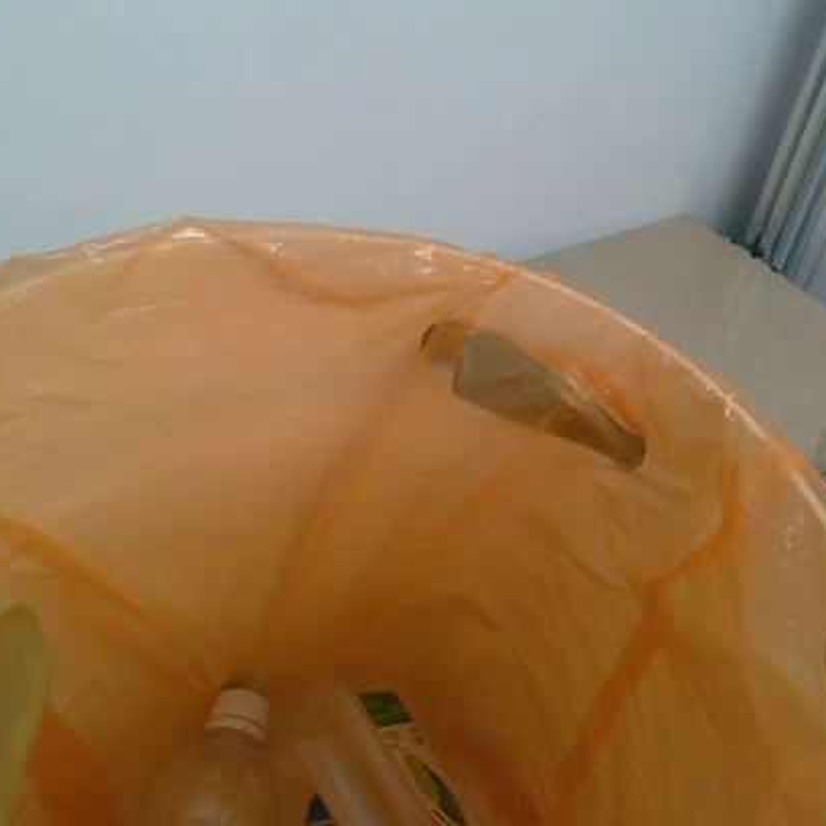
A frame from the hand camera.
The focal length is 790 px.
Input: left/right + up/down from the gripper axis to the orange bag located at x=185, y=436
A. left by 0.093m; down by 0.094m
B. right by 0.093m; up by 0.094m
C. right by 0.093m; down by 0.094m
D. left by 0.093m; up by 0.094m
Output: A
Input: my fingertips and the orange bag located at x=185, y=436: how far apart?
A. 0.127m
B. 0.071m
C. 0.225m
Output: C
